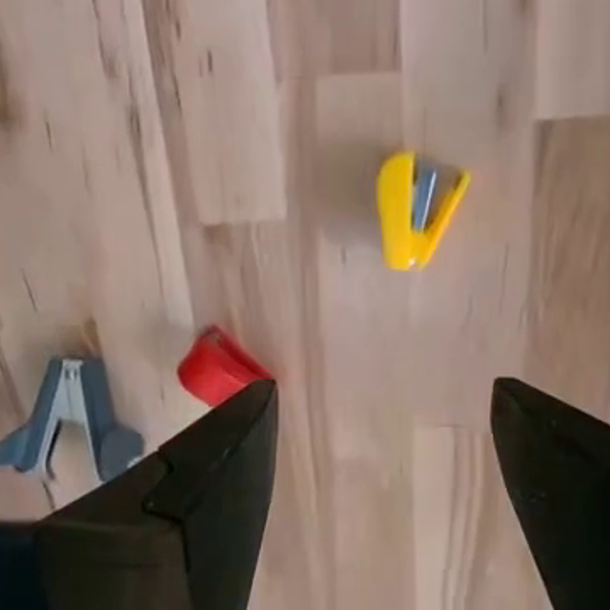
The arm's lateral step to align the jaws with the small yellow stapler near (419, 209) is 0.7in to the right.
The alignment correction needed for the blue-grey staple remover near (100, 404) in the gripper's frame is 4.5in to the left and 2.7in down.
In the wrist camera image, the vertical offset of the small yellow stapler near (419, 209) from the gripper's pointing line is 0.8in up.
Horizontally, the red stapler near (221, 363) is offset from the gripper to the left.
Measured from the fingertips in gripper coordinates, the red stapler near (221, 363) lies 2.2in to the left, 1.6in down and 3.8in forward.
